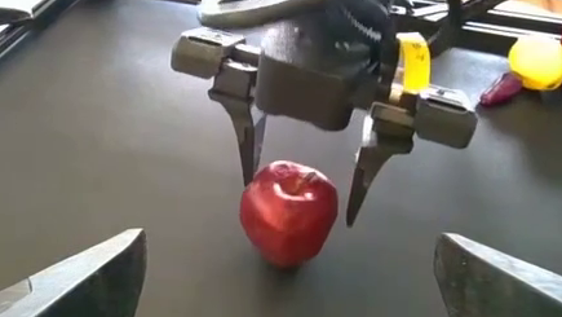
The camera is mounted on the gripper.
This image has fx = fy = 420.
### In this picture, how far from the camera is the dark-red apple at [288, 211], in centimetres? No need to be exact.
27 cm

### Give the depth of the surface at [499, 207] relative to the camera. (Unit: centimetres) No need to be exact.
38 cm

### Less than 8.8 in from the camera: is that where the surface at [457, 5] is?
no

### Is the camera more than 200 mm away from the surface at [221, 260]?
yes

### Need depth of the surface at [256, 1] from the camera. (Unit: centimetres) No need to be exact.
18 cm

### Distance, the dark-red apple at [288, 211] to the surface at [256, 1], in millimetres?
131 mm

